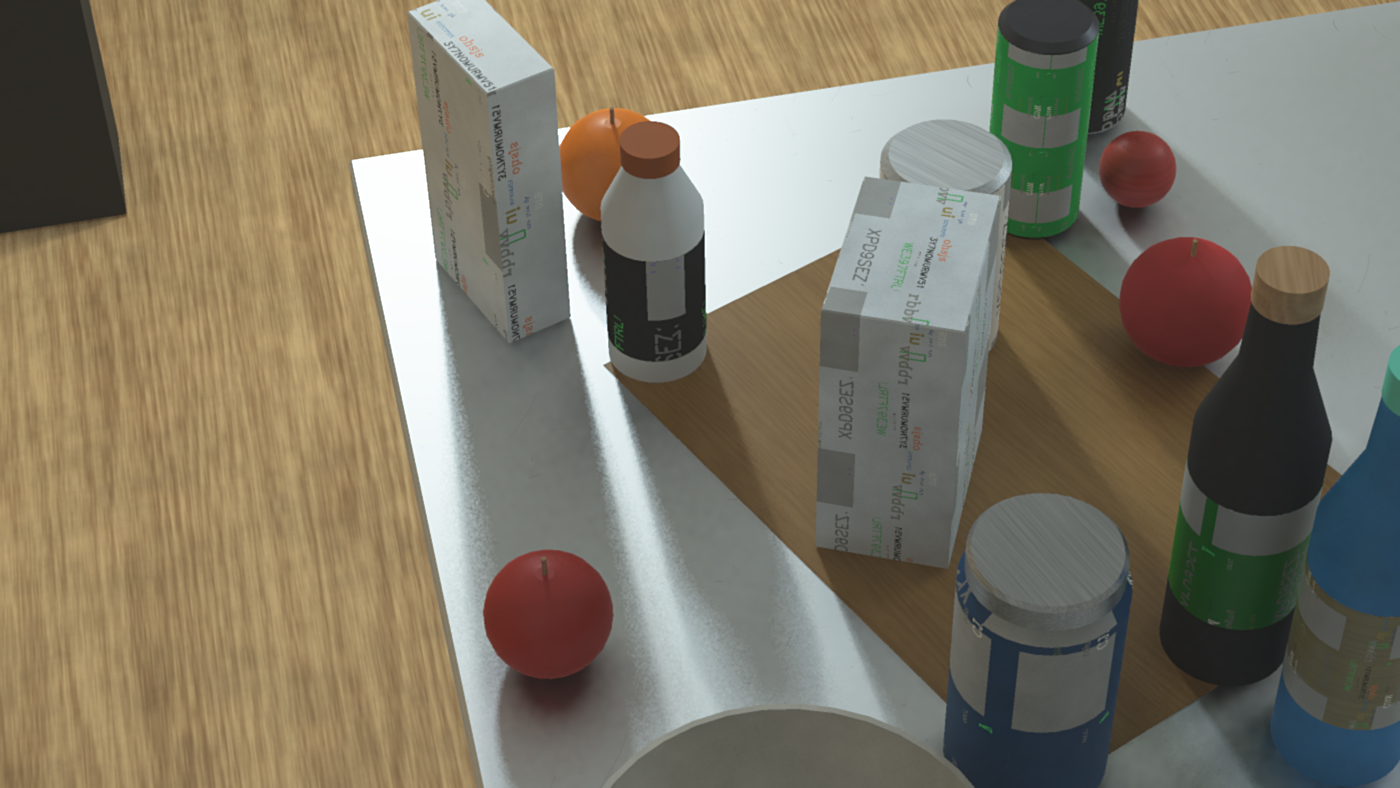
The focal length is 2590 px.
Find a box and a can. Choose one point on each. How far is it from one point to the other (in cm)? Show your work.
Box: at (904, 370), depth ≈ 117.8 cm
Can: at (1044, 109), depth ≈ 137.1 cm
Offset in the image plane ≈ 16.6 cm
Depth offset = 137.1 - 117.8 = 19.3 cm
Straight-line distance = √(offset in the image plane² + depth offset²) = √(16.6² + 19.3²) = 25.5 cm
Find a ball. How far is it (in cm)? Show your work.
Position in the image: (1137, 169)
Opposite edges: (1099, 169), (1176, 169)
Size in pixels = 1176 - 1099 = 77 px
Physical size ≈ 4.2 cm
Depth = focal length · physical size / size in pixels = 2590 · 4.2 / 77 = 141.3 cm
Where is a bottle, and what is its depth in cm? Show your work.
Position in the image: (654, 259)
Opposite edges: (603, 253), (704, 249)
Size in pixels = √((704 - 603)² + (253 - 249)²) = 101 px
Physical size ≈ 5.1 cm
Depth = focal length · physical size / size in pixels = 2590 · 5.1 / 101 = 130.8 cm
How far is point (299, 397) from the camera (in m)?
2.472
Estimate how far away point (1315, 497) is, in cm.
113.4
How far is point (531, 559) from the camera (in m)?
1.198
